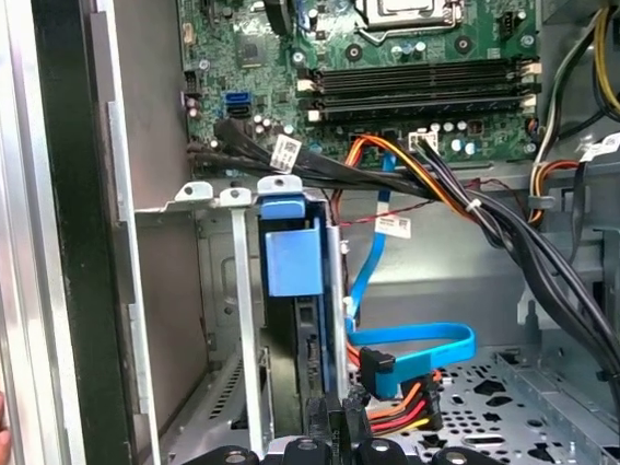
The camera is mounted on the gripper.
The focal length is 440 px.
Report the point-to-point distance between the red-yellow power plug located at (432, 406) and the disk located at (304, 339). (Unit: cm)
6.0cm

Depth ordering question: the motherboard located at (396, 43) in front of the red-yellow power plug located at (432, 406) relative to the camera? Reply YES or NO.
NO

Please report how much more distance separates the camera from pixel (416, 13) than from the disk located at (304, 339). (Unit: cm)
11.5cm

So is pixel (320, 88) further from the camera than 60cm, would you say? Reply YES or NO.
NO

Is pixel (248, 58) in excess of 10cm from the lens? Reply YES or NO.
YES

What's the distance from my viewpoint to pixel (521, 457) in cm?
20.4cm

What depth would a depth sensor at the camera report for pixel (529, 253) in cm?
22.5cm

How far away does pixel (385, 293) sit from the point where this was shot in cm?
33.2cm

